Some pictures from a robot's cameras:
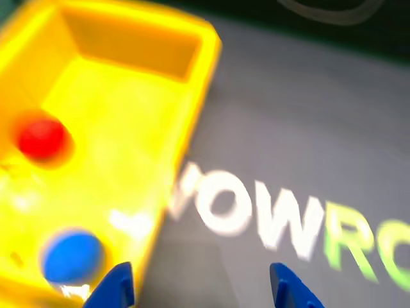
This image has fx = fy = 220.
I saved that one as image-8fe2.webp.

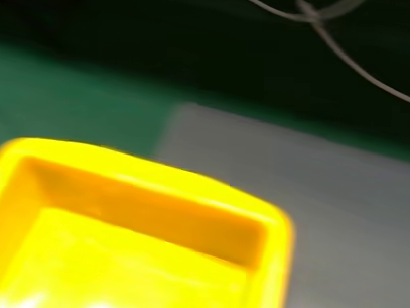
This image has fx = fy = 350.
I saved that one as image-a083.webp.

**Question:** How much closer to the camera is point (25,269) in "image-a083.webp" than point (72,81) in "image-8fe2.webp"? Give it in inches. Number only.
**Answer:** 1.1

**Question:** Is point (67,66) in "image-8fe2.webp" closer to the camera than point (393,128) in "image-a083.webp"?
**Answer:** yes

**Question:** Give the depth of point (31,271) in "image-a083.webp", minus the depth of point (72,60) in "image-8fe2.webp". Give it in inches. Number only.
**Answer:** -1.1

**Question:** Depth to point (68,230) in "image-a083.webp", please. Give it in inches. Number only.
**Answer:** 6.4

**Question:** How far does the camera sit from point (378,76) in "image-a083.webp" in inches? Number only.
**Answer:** 9.2

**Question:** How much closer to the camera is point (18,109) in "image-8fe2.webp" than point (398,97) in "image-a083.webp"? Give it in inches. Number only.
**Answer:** 3.0

